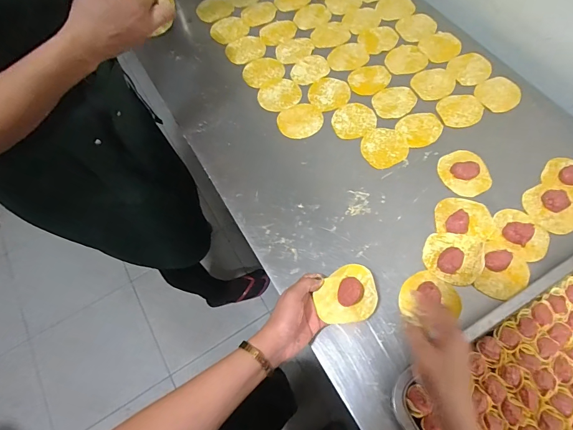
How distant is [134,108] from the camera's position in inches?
25.87

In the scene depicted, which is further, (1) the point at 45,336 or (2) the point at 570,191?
(1) the point at 45,336

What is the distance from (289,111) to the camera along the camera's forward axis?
649 mm

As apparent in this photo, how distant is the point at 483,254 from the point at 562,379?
173mm

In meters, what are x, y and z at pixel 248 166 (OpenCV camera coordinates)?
(-0.064, -0.085, 0.611)

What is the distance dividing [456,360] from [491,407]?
11.9 cm

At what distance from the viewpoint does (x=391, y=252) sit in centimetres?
52.0

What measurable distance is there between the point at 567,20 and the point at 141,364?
172.6 centimetres

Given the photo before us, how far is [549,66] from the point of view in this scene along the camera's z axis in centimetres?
61.0

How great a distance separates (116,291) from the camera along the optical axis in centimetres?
146.8

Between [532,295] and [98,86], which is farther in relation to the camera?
[98,86]

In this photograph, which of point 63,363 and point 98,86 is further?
point 63,363

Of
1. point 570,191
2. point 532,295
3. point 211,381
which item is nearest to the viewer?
point 211,381

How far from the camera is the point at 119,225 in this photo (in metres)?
0.708

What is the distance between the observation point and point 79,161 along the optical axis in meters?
0.579

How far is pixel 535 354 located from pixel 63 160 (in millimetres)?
714

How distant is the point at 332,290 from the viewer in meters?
0.466

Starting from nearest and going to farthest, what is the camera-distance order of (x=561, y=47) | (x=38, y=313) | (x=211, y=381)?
(x=211, y=381) → (x=561, y=47) → (x=38, y=313)

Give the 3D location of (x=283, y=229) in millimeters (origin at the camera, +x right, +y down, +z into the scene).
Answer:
(-3, 22, 554)

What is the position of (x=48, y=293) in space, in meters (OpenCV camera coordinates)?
(-0.874, 0.289, 1.351)

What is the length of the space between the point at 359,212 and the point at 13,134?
0.466 meters

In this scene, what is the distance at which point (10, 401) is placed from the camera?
1.349 meters

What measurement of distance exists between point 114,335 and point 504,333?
1.476 metres
